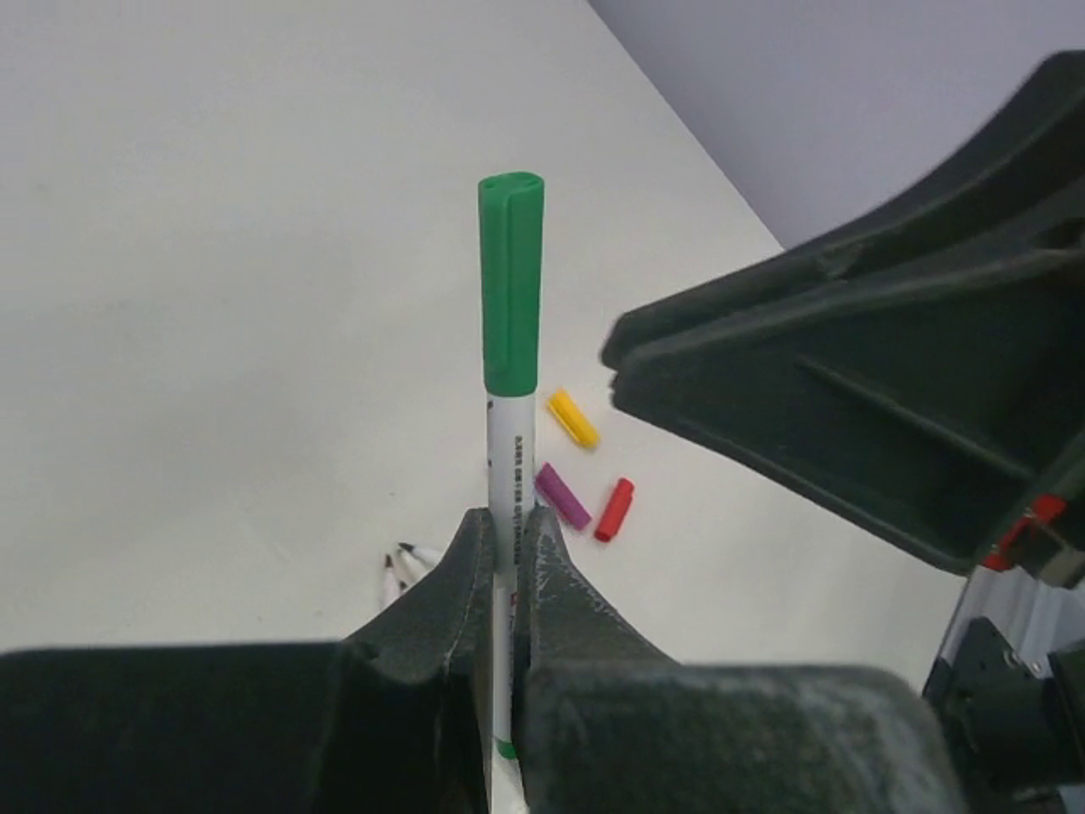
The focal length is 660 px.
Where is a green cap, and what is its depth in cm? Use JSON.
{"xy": [511, 199], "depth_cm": 11.5}
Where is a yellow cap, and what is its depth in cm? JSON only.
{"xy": [563, 407], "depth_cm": 40.6}
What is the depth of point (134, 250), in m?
0.321
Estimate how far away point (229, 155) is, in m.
0.376
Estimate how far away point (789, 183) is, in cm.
67.2
